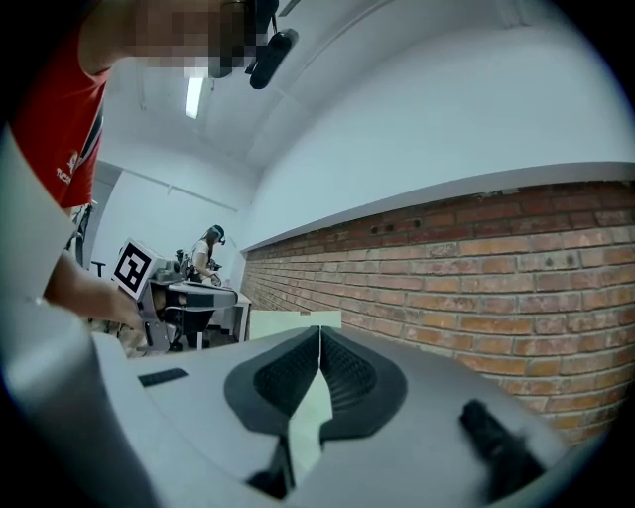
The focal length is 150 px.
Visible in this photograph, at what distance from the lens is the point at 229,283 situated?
218.6cm

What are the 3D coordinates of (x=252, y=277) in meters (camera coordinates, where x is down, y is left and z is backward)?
(0.318, 0.912, -1.918)

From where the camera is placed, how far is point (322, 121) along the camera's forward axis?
1227 millimetres

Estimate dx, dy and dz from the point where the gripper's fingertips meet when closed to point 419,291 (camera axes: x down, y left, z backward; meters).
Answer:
(0.080, -0.360, -0.362)

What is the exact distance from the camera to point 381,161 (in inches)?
22.25

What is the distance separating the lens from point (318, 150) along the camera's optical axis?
1066 mm

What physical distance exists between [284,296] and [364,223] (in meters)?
0.82

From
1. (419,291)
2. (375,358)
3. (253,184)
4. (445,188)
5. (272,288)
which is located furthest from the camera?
(253,184)

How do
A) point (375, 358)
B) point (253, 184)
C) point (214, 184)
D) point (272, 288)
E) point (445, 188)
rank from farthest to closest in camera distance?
point (253, 184)
point (214, 184)
point (272, 288)
point (445, 188)
point (375, 358)

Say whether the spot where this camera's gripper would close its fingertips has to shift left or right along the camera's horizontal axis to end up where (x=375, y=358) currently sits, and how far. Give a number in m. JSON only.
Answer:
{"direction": "right", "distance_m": 0.034}

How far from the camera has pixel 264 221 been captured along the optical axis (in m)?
1.62

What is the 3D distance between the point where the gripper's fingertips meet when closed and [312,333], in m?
0.009

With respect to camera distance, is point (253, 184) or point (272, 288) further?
point (253, 184)

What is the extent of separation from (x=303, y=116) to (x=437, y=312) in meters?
2.53

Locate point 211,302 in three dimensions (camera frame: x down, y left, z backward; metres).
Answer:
(0.069, 0.155, -0.182)

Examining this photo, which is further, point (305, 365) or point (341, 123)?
point (341, 123)

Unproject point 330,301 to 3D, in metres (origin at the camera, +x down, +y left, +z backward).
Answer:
(0.251, -0.059, -0.774)

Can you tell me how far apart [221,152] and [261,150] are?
2.885 feet

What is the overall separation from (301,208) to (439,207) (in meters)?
0.80

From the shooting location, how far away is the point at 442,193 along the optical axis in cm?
40.6

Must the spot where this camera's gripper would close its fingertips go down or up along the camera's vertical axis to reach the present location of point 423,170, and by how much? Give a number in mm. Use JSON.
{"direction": "up", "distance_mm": 340}

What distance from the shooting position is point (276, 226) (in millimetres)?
1276

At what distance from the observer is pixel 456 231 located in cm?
41.1

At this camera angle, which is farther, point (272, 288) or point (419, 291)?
point (272, 288)

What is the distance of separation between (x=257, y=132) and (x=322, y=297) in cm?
270.6

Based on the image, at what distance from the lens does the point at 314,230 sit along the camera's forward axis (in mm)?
1074

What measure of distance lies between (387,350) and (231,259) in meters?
2.78
